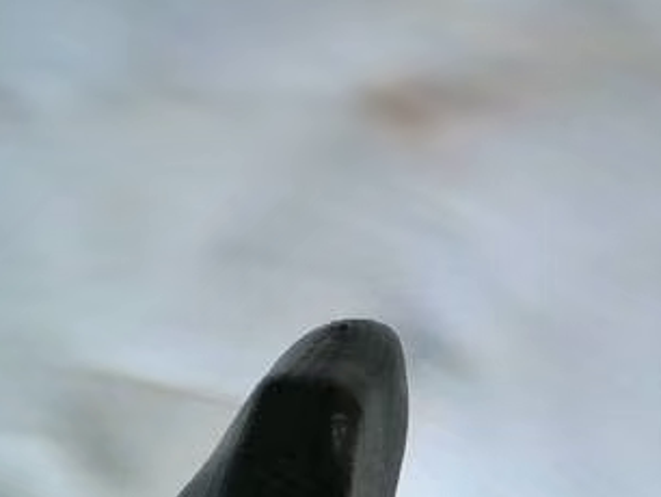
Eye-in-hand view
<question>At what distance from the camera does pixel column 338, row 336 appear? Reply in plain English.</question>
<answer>9.4 cm, roughly.</answer>
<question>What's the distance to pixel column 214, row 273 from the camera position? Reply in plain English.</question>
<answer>About 87.6 cm.</answer>
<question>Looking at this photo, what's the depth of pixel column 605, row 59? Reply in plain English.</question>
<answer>Estimated at 88.3 cm.</answer>
